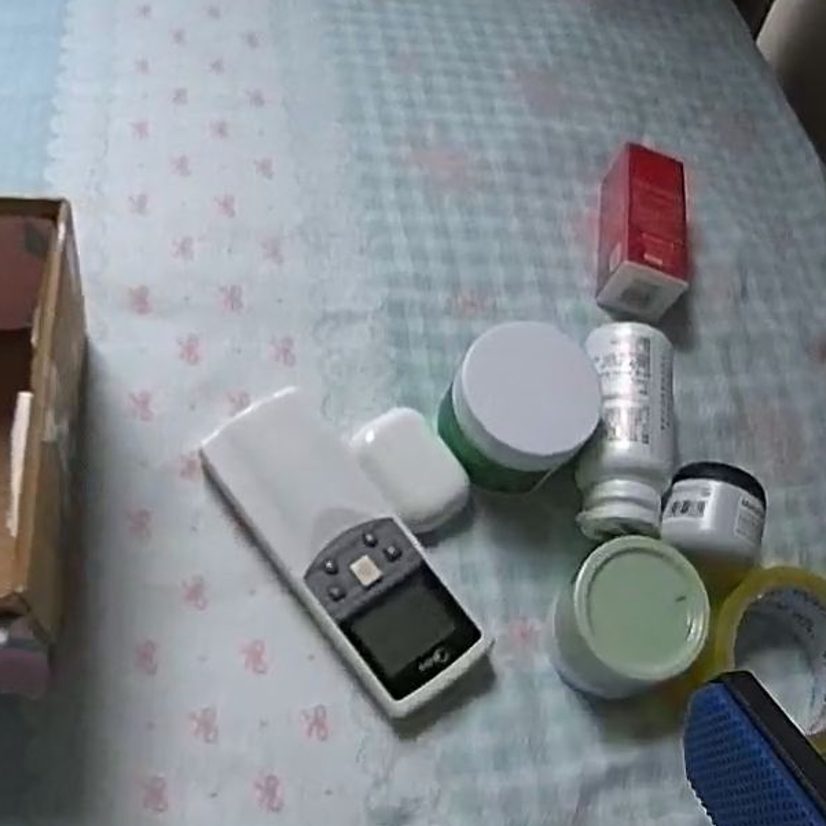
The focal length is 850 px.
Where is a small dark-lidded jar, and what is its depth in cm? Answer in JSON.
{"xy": [712, 507], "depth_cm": 37.9}
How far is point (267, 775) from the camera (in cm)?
34.2
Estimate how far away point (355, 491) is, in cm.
39.1
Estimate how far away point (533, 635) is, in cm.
38.8
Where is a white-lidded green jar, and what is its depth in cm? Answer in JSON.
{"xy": [522, 407], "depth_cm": 38.3}
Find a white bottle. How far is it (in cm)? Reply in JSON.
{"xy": [630, 425], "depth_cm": 39.6}
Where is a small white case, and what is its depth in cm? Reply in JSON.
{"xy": [410, 469], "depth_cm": 40.2}
